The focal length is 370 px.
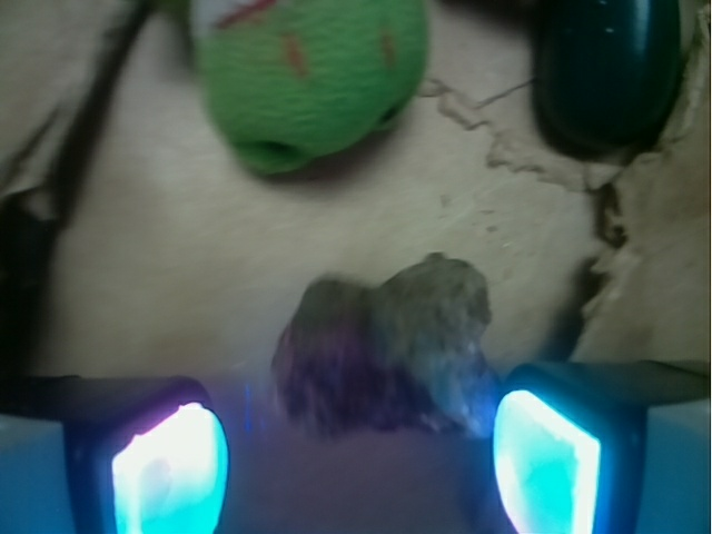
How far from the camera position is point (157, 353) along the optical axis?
3.00 inches

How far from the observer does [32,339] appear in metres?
0.074

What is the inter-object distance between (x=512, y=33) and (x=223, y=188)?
0.067 metres

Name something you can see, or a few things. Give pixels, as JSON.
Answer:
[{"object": "rock", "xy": [389, 346]}]

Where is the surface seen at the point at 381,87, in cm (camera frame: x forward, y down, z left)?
(4.7, -2.4, -0.6)

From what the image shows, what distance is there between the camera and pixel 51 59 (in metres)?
0.065

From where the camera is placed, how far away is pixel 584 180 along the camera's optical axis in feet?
0.241

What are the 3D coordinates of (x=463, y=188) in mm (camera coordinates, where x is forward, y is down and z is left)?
(75, -17, -26)

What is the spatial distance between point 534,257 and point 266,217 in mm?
57

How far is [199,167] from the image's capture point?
0.072 meters

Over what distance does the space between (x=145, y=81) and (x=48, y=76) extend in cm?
1.9

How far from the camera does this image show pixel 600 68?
2.24 inches

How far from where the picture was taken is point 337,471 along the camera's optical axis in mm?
80

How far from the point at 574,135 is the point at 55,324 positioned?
0.112 meters

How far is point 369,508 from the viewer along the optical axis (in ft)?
0.266
